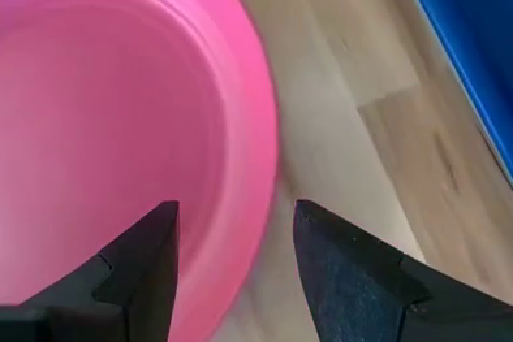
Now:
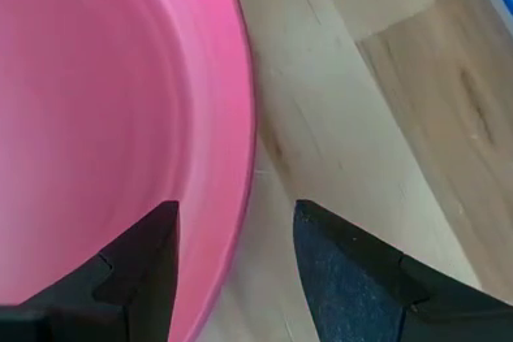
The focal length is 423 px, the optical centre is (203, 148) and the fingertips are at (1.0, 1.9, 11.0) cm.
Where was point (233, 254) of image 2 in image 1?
[254, 265]
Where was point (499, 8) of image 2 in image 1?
[464, 90]
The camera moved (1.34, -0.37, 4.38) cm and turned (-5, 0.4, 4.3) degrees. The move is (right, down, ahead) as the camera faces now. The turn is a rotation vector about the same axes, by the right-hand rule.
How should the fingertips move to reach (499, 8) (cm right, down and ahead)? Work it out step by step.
In image 1: (464, 90)
Lens distortion: small
With the camera's turn undone = (464, 90) rotated by (5, -0.4, -4.3) degrees = (458, 32)
Disparity in x = 458 - 499 = -41 px
Pixels from centre = 458 - 203 = 255 px
Depth = (focal length × move right - pixels from centre × move ahead) / disparity = (423 × 1.34 - 255 × 4.38) / (-41) = (566.82 - 1116.9) / (-41) = -550.08 / (-41) = 13.4 cm
Right of the camera ≈ 9.5 cm
Down from the camera ≈ -4.5 cm
From the fingertips = (right, down, depth) - fingertips = (9.5, -4.5, 13.4) - (1.0, 1.9, 11.0) = (8.5, -6.4, 2.4) cm
Between the fingers? no
